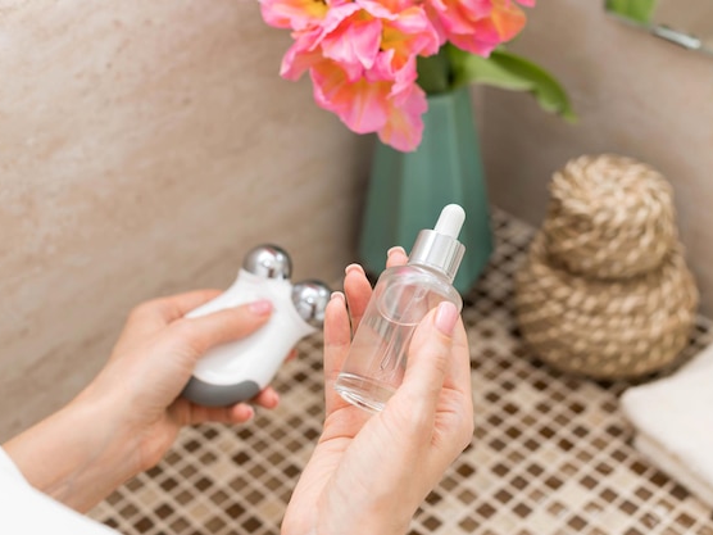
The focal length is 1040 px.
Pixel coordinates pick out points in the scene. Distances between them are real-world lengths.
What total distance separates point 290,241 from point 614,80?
423mm

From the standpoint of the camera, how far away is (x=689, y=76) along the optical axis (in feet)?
3.65

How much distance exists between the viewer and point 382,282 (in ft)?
2.44

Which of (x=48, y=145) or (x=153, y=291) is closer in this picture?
(x=48, y=145)

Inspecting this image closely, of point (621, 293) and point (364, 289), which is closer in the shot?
point (364, 289)

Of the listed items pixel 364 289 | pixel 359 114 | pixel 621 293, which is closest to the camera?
pixel 364 289

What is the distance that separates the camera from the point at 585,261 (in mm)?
1096

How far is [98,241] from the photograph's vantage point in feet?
3.44

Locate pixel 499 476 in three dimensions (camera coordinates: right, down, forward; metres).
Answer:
(0.15, 0.22, 1.08)

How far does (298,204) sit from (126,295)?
24 cm

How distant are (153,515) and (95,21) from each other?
49cm

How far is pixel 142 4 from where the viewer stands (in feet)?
3.16

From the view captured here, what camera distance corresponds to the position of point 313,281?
0.96m

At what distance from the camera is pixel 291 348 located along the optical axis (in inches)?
38.7

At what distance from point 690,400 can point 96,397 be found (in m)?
0.58

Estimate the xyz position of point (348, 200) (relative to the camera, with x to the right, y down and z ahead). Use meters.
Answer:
(-0.01, -0.08, 1.29)

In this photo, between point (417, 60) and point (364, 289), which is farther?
point (417, 60)

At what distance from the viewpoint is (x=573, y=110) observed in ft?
4.12

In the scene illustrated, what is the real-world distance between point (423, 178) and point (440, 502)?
35cm

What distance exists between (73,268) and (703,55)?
2.25 ft

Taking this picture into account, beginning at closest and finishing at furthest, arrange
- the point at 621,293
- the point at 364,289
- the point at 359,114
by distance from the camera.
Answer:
the point at 364,289, the point at 359,114, the point at 621,293

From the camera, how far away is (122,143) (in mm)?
1015

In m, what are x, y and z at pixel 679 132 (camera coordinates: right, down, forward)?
(0.36, -0.15, 1.15)
